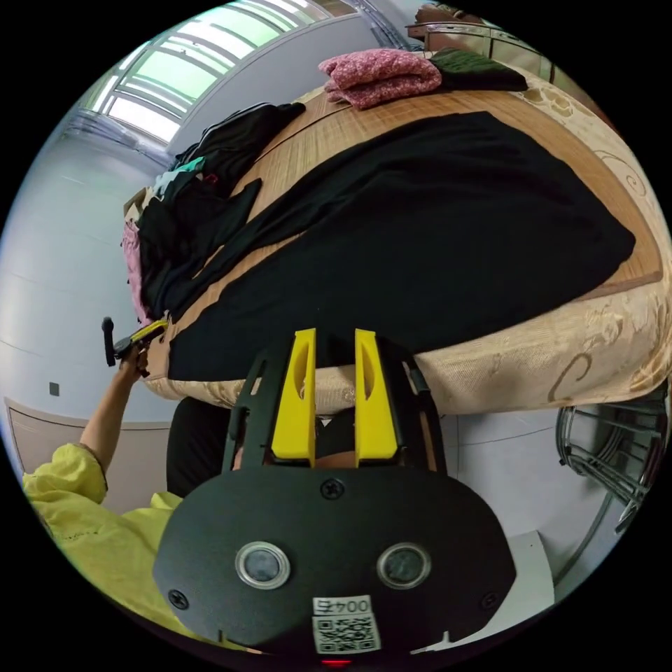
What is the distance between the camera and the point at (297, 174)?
roughly 14.7 inches
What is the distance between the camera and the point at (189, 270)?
roughly 21.7 inches
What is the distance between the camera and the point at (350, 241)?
roughly 9.4 inches
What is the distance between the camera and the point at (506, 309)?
roughly 5.6 inches
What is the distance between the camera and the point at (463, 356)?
roughly 6.3 inches
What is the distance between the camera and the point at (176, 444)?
roughly 15.3 inches
